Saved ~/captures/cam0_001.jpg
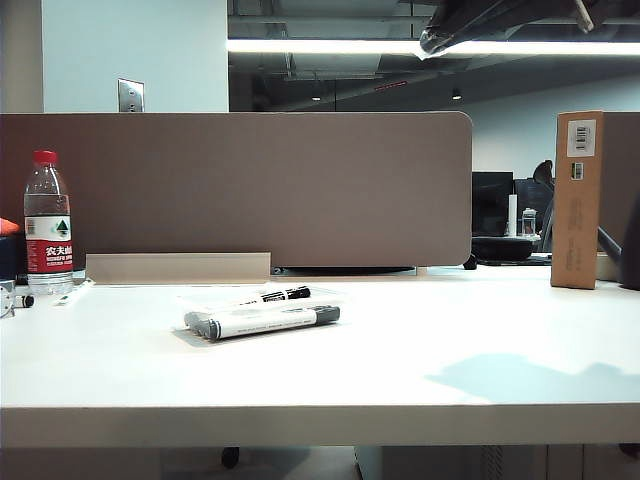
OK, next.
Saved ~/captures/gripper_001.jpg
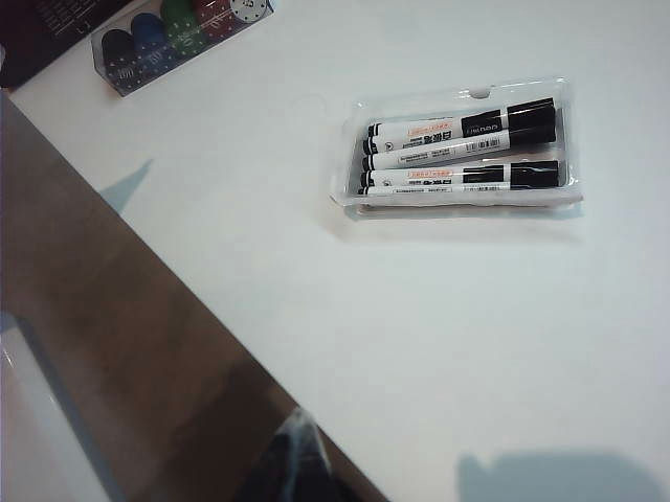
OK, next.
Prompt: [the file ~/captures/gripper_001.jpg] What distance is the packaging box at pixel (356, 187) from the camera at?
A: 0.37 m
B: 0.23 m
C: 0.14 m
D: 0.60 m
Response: A

